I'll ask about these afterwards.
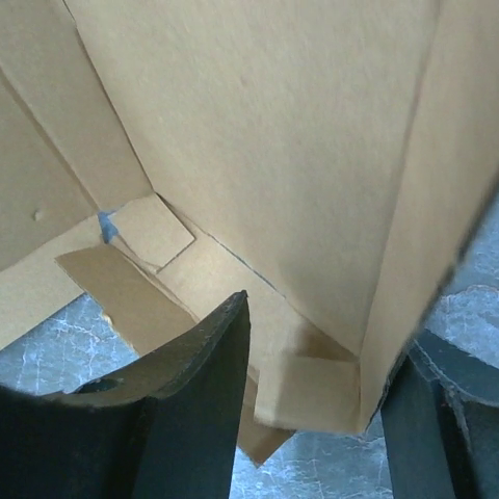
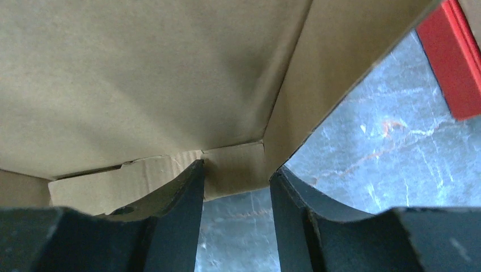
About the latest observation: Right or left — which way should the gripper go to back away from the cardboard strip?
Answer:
Left.
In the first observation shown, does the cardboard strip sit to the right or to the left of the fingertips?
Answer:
Left.
